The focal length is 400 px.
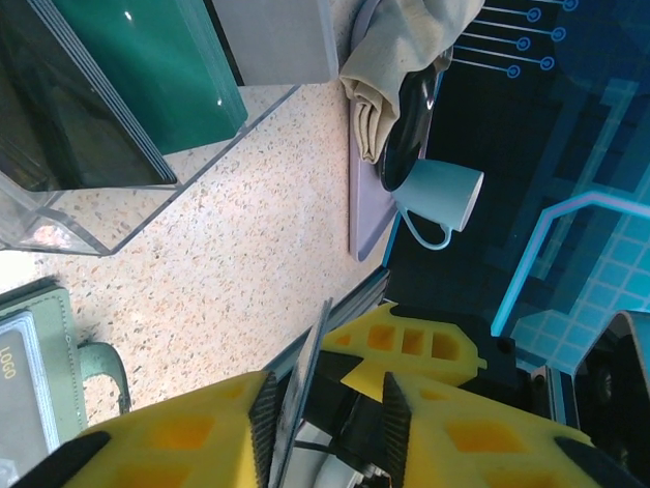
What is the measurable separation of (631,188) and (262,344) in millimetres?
539

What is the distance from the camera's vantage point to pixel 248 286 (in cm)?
31.7

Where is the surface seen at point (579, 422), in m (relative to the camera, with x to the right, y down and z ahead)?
(0.090, 0.063, 0.141)

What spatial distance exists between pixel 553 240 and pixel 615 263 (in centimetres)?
8.7

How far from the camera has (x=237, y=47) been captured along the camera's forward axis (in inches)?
5.67

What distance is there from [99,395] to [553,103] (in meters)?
0.633

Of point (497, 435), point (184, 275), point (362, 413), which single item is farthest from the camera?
point (362, 413)

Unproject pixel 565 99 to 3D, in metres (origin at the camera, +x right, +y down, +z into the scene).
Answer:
(0.337, -0.202, 0.559)

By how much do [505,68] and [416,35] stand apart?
0.328 meters

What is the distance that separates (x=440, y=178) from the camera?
20.37 inches

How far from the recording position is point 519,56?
570 mm

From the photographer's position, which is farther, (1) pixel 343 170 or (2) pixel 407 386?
(1) pixel 343 170

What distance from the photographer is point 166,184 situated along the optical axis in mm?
140

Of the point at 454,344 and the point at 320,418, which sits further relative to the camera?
the point at 320,418

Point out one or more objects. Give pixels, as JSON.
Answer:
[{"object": "clear box", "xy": [56, 222]}]

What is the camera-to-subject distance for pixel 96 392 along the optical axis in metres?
0.214

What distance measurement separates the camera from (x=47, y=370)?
0.571 ft

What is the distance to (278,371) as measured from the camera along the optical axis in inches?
17.06
